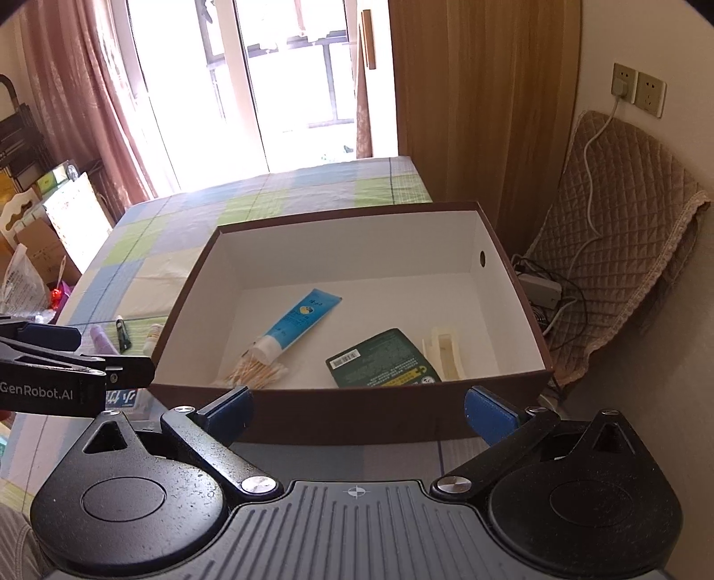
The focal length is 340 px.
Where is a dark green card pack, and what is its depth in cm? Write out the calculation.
Location: (388, 359)
Endpoints: (326, 362), (422, 354)
Size in the image = √((422 - 326)² + (362 - 354)²) = 96 px
Physical size ≈ 10.4 cm
Distance from the camera = focal length · physical size / size in the image = 340 · 10.4 / 96 = 36.8 cm
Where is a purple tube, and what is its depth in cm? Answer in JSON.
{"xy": [102, 345], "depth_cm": 41.9}
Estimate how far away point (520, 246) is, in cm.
100.3
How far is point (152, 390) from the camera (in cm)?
25.2
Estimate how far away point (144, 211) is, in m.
0.76
